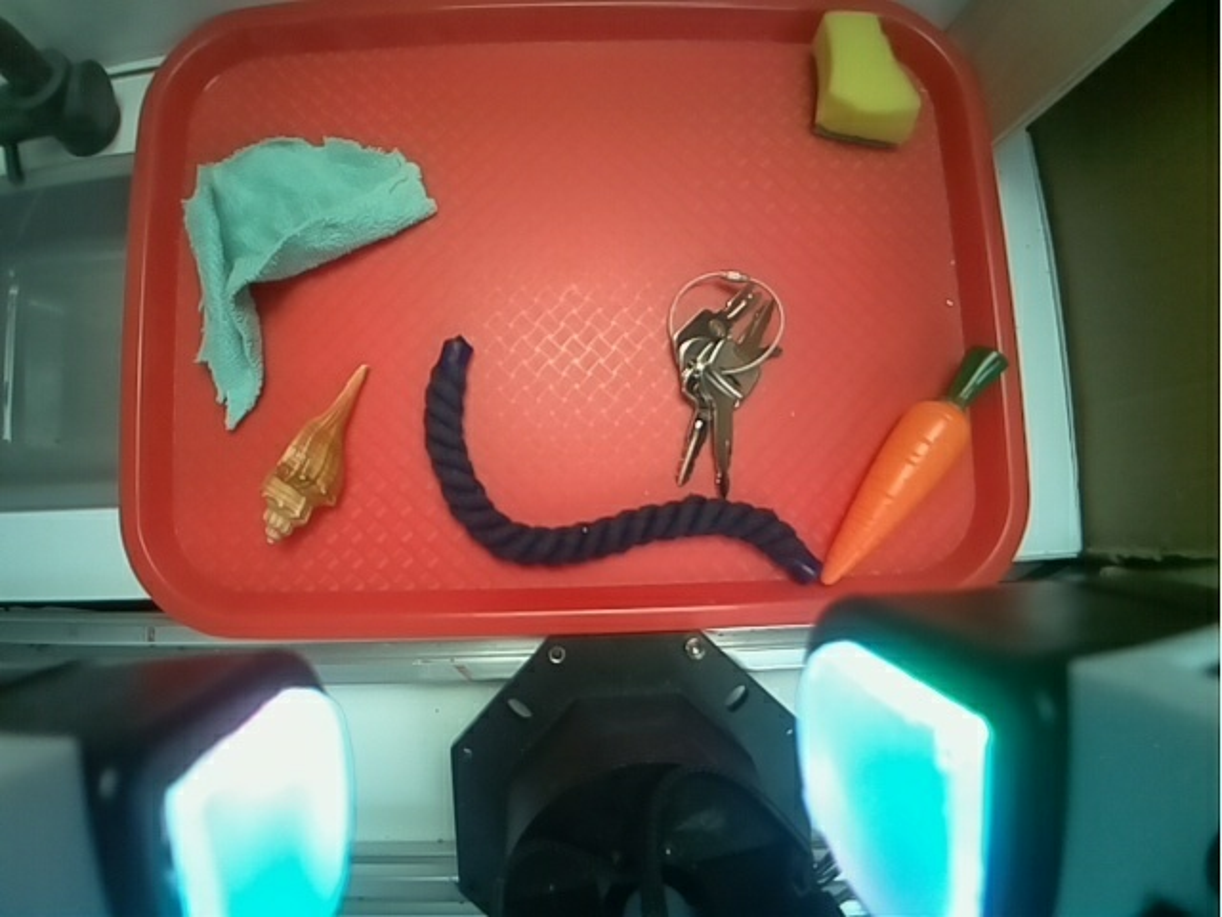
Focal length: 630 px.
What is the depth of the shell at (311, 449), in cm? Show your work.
True size ≈ 2.4 cm
Opposite edges: (294, 438), (343, 471)
Size in pixels = √((343 - 294)² + (471 - 438)²) = 59 px
Depth = focal length · true size / size in pixels = 630 · 2.4 / 59 = 25.6 cm
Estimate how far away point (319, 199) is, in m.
0.287
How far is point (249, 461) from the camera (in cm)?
28.4
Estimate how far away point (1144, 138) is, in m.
0.251
